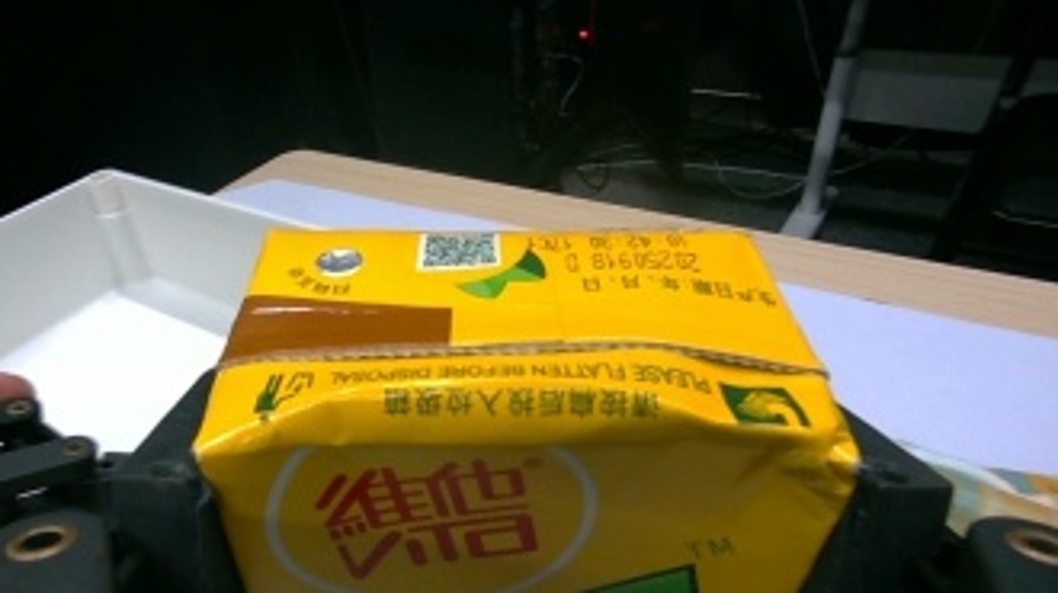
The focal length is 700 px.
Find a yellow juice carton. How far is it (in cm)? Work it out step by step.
Position in the image: (527, 447)
Opposite edges: (213, 485), (851, 485)
Span in pixels = 851 − 213 = 638 px
Real span ≈ 6.3 cm
Distance from the camera = focal length × real span ÷ span in pixels = 700 × 6.3 ÷ 638 = 6.9 cm
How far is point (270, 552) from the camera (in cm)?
7.4
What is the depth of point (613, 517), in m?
0.070
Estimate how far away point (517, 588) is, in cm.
7.7
